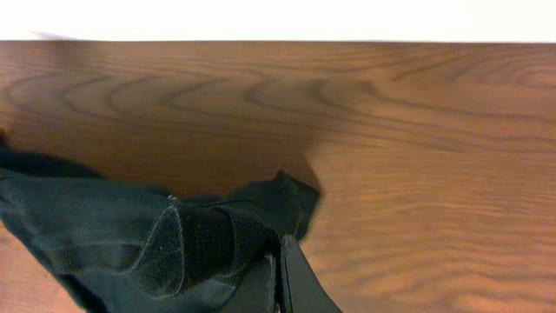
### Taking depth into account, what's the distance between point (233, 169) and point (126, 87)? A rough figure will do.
23 cm

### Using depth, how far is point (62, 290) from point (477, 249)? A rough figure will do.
57 cm

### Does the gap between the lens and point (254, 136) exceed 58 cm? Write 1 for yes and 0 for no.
0

